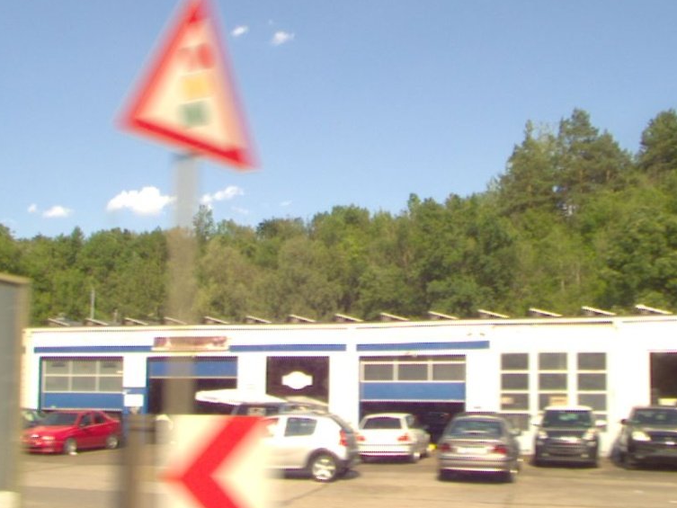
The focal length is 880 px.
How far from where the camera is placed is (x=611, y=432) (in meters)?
27.8

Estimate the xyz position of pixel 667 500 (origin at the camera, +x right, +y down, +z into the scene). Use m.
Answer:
(6.67, 4.81, 17.75)

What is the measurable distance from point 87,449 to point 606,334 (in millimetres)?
17854

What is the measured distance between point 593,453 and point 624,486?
10.2 ft

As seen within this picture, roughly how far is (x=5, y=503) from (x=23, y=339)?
1.21 m

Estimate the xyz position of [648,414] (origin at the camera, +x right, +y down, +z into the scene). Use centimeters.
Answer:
(859, 430, 2449)

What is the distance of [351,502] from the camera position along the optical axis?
55.4ft

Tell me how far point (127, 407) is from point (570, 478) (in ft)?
57.6

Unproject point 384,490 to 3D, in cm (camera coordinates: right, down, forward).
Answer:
(100, 496, 1895)

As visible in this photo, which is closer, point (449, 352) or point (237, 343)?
point (449, 352)

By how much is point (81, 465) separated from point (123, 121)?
23.1 meters

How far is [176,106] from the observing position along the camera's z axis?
3872mm

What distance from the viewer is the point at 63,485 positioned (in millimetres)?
18155

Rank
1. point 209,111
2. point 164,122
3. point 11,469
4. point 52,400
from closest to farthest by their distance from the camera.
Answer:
point 164,122 < point 209,111 < point 11,469 < point 52,400

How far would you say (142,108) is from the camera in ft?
12.1

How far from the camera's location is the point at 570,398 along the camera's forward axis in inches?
1115

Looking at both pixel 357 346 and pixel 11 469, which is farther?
pixel 357 346

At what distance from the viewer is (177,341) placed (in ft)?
106

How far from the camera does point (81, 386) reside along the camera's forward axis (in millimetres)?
36858

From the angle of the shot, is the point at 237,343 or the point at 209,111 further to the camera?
the point at 237,343

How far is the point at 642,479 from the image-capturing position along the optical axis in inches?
851

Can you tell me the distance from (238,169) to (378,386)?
87.6 feet

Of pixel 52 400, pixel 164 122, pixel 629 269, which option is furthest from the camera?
pixel 629 269
